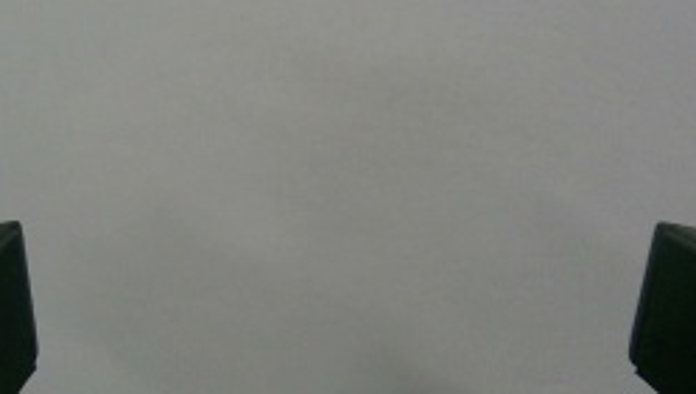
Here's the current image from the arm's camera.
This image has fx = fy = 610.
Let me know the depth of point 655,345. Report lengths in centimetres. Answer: 9.5
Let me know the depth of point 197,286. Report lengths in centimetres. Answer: 15.9
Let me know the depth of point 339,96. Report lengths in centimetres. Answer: 18.9
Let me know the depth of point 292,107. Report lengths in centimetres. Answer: 18.8
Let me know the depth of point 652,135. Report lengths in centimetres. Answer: 18.0
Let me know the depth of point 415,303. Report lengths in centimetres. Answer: 15.7
